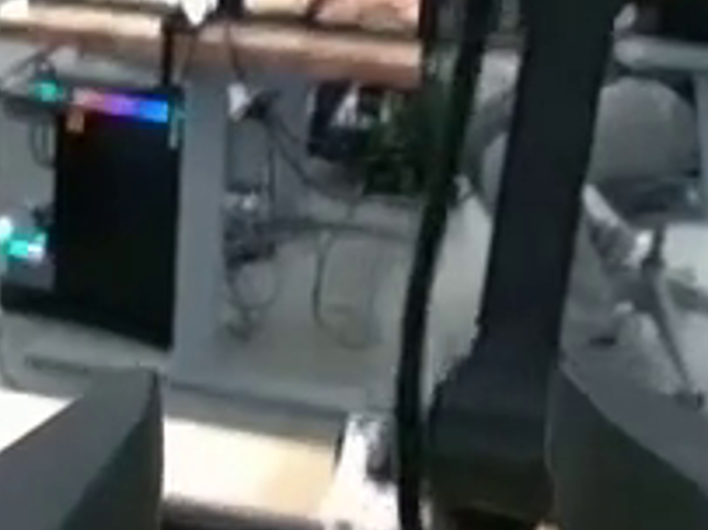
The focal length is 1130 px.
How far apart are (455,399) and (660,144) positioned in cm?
178.2

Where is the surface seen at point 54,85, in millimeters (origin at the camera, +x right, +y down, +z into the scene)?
(-634, -378, 2324)

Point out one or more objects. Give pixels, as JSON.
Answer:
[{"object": "strand", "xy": [416, 455]}]

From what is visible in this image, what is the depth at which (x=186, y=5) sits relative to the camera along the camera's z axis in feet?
6.973

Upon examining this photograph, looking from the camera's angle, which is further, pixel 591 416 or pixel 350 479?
pixel 350 479

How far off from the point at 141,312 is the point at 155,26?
665 millimetres

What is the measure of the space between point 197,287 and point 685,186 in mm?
984

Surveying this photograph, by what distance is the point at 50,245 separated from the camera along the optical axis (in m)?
2.431

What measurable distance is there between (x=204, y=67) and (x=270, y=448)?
1.355m

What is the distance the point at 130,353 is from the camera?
2.369 metres

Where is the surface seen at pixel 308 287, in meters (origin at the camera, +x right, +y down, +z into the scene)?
(-0.116, 0.053, 2.738)

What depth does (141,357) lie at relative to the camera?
92.68 inches

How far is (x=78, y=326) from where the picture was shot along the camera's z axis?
8.095ft

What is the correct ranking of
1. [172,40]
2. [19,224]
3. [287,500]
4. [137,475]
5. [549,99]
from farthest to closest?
[19,224] → [172,40] → [287,500] → [549,99] → [137,475]

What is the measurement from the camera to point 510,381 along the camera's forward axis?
21.36 inches

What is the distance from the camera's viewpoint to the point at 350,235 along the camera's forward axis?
306.4 cm

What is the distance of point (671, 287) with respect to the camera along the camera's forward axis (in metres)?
2.739

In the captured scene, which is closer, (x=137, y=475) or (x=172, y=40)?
(x=137, y=475)
